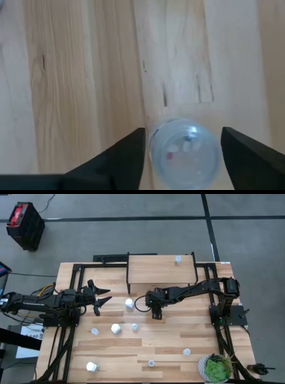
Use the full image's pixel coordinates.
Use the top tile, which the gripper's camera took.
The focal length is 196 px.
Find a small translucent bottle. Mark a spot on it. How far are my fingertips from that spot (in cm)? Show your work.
Where the fingertips would meet: pixel (184, 136), depth ≈ 10.9 cm
Small translucent bottle: pixel (186, 154), depth ≈ 8.6 cm
Forward = object depth - fingertip depth = 8.6 - 10.9 = -2.3 cm
Right of the fingertips ≈ -0.1 cm
Down from the fingertips ≈ 0.4 cm
Straight-line distance = √(forward² + right² + down²) = √((-2.3)² + (-0.1)² + 0.4²) = 2.3 cm
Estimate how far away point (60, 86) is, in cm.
13.8
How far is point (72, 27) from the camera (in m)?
0.14
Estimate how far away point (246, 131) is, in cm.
15.2
